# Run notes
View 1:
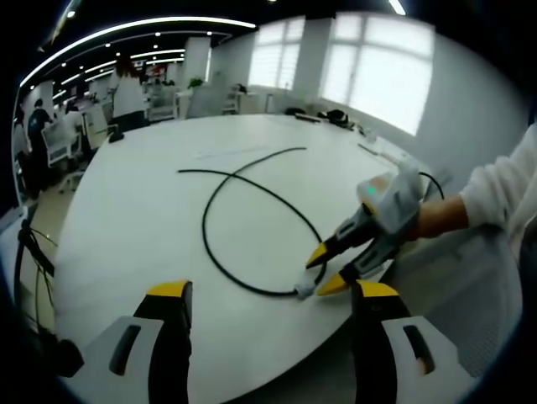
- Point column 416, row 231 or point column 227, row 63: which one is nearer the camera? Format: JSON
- {"estimate": "point column 416, row 231"}
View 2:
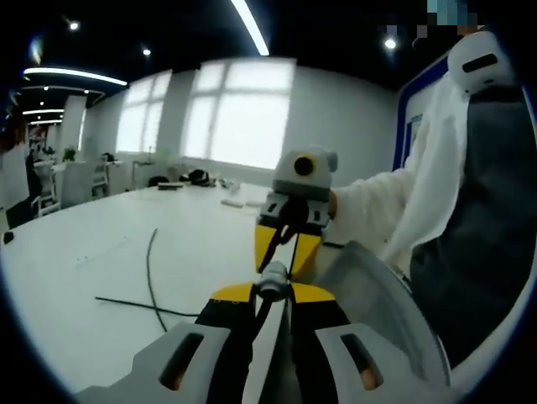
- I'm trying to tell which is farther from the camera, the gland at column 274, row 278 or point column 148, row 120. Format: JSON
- {"estimate": "point column 148, row 120"}
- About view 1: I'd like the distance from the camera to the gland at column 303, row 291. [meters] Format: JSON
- {"estimate_m": 0.225}
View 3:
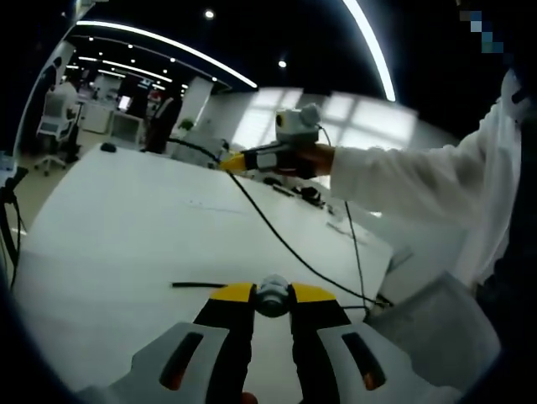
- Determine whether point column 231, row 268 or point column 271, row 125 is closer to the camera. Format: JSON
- {"estimate": "point column 231, row 268"}
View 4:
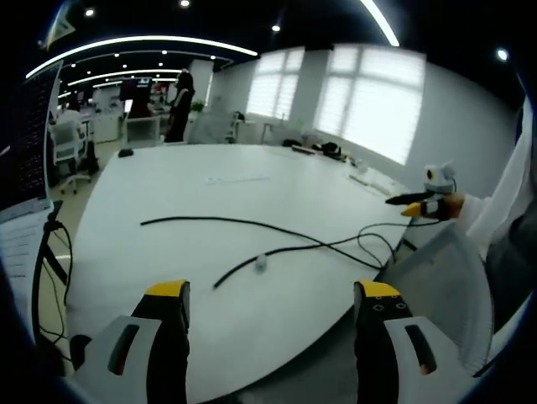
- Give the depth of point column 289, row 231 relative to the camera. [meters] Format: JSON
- {"estimate_m": 0.461}
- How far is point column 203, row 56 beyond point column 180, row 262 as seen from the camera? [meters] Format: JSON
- {"estimate_m": 3.353}
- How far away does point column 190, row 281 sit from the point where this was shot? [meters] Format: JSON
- {"estimate_m": 0.268}
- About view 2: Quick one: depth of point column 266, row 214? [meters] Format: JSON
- {"estimate_m": 0.195}
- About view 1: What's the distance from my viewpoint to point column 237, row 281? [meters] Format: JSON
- {"estimate_m": 0.236}
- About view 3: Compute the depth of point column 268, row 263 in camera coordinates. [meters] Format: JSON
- {"estimate_m": 0.441}
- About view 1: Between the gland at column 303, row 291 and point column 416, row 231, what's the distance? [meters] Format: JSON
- {"estimate_m": 0.181}
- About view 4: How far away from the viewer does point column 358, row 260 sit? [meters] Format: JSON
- {"estimate_m": 0.399}
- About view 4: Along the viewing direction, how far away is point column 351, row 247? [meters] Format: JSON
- {"estimate_m": 0.454}
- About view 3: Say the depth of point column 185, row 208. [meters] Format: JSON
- {"estimate_m": 0.499}
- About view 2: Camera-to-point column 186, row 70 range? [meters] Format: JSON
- {"estimate_m": 2.232}
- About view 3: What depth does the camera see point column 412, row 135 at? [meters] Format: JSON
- {"estimate_m": 1.804}
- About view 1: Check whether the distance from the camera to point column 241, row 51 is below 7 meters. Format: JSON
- {"estimate": true}
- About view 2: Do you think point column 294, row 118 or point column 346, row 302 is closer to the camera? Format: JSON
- {"estimate": "point column 346, row 302"}
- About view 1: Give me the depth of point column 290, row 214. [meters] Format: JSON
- {"estimate_m": 0.376}
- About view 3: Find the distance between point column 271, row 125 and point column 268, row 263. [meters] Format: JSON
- {"estimate_m": 3.591}
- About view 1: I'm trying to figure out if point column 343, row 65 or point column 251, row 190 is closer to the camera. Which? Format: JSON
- {"estimate": "point column 251, row 190"}
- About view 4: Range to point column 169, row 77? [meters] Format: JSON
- {"estimate_m": 4.205}
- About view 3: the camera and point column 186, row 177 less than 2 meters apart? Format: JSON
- {"estimate": true}
